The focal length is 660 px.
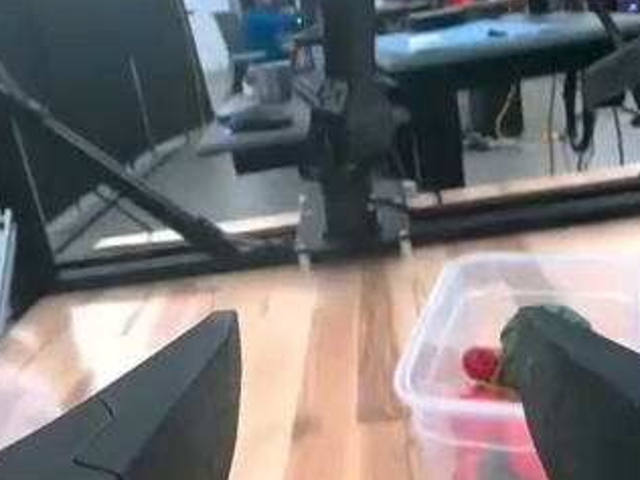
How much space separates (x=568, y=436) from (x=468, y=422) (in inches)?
9.15

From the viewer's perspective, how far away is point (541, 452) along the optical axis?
9.7 centimetres

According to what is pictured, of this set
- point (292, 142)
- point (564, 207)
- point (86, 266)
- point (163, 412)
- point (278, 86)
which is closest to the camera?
point (163, 412)

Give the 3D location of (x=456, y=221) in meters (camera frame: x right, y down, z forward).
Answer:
(0.146, -0.020, 0.705)

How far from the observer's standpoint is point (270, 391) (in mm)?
493

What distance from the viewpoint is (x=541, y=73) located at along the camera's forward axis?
1049 mm

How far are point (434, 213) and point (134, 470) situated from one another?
695 millimetres

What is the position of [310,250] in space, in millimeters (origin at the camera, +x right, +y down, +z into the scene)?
(-10, 10, 688)

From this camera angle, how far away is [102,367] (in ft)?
1.872

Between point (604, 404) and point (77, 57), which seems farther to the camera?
point (77, 57)

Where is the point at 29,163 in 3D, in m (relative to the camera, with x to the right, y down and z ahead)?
(-0.316, -0.084, 0.709)

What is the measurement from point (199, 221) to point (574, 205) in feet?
1.308

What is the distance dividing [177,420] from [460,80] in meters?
1.024

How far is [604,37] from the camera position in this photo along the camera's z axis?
40.90 inches

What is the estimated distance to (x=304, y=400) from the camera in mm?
474

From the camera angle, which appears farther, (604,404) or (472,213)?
(472,213)

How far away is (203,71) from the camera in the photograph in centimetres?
536.2

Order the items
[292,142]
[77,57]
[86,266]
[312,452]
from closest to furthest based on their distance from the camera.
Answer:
[312,452] → [86,266] → [292,142] → [77,57]

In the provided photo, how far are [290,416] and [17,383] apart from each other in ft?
0.787

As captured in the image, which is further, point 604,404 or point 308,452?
point 308,452

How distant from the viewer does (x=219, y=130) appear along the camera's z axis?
1.134m

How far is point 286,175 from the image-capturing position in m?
1.096

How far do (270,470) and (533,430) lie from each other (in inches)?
13.29
